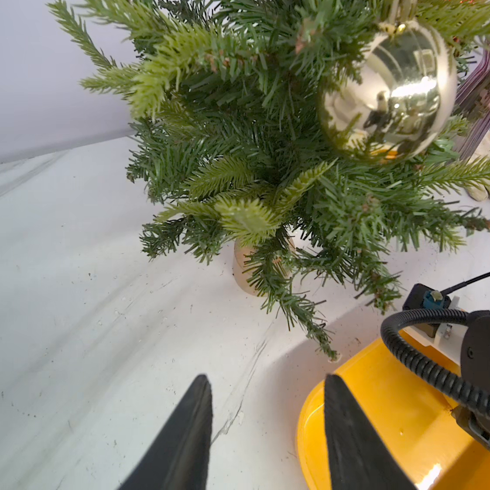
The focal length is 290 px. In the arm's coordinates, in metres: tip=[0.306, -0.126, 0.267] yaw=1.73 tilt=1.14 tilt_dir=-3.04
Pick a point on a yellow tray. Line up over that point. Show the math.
Yellow tray: at (437, 454)
Spot straight below the gripper: (239, 445)
Offset right in the image ~ 0.211 m
Offset up in the image ~ -0.006 m
Image right, in the arm's axes = (cos(yaw), sin(yaw)) = (cos(1.73), sin(1.73)) = (-0.159, 0.987)
Image up, in the arm's axes = (-sin(yaw), cos(yaw)) = (-0.987, -0.159)
Move = offset right * image right + offset up * image up = 0.211 * (-0.159, 0.987) + (-0.006) * (-0.987, -0.159) = (-0.028, 0.209) m
Target = tip + move = (0.306, -0.126) + (-0.028, 0.209) = (0.278, 0.083) m
Length of the move = sqrt((-0.028)**2 + 0.209**2) = 0.211 m
Lined up before the move (within 0.02 m)? 0.211 >= 0.02, so no
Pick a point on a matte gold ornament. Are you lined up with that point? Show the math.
Matte gold ornament: at (382, 116)
Spot straight below the gripper: (239, 445)
Offset right in the image ~ 0.038 m
Offset up in the image ~ 0.087 m
Image right, in the arm's axes = (cos(yaw), sin(yaw)) = (cos(1.73), sin(1.73)) = (-0.159, 0.987)
Image up, in the arm's axes = (-sin(yaw), cos(yaw)) = (-0.987, -0.159)
Move = offset right * image right + offset up * image up = 0.038 * (-0.159, 0.987) + 0.087 * (-0.987, -0.159) = (-0.092, 0.024) m
Target = tip + move = (0.306, -0.126) + (-0.092, 0.024) = (0.214, -0.102) m
Length of the move = sqrt((-0.092)**2 + 0.024**2) = 0.095 m
Lined up (within 0.02 m)? 0.095 >= 0.02, so no
